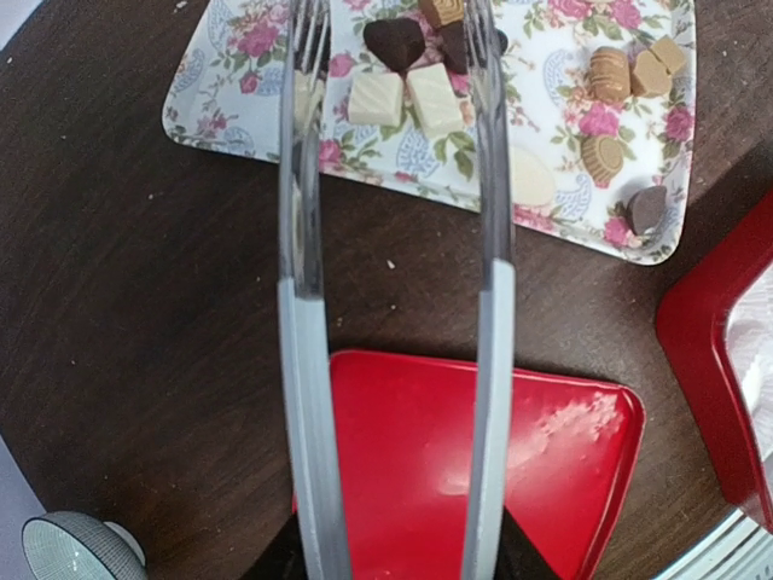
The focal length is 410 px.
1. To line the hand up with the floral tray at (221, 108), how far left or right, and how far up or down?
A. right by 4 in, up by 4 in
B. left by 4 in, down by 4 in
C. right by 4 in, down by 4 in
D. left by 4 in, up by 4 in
D. left by 4 in, up by 4 in
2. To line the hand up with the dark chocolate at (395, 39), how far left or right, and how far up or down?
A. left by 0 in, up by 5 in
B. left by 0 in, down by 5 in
A. left by 0 in, up by 5 in
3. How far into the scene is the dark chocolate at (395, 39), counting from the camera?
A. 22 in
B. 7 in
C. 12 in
B. 7 in
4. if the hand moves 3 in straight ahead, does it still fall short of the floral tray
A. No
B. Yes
B. Yes
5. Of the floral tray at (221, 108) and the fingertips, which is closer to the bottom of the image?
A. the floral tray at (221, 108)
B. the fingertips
B. the fingertips
